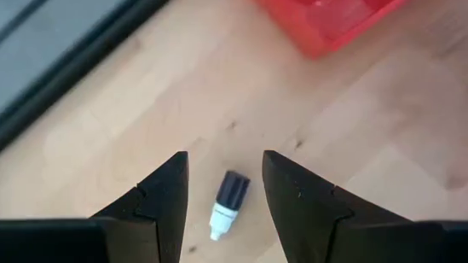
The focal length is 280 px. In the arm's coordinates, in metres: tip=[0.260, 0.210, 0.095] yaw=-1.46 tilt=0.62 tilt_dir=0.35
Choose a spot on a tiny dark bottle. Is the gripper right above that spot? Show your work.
Tiny dark bottle: pixel (228, 203)
Spot straight below the gripper: (235, 170)
Offset right in the image ≈ -0.005 m
Offset up in the image ≈ -0.022 m
Image right, in the arm's axes = (cos(yaw), sin(yaw)) = (cos(-1.46), sin(-1.46)) = (0.111, -0.994)
Image up, in the arm's axes = (-sin(yaw), cos(yaw)) = (0.994, 0.111)
Move = offset right · image right + offset up · image up = -0.005 · (0.111, -0.994) + (-0.022) · (0.994, 0.111) = (-0.022, 0.003) m
Goal = tip + move = (0.260, 0.210) + (-0.022, 0.003) = (0.238, 0.213) m
Distance to move = √((-0.022)² + 0.003²) = 0.022 m
Lined up (within 0.02 m)? 0.022 ≥ 0.02, so no
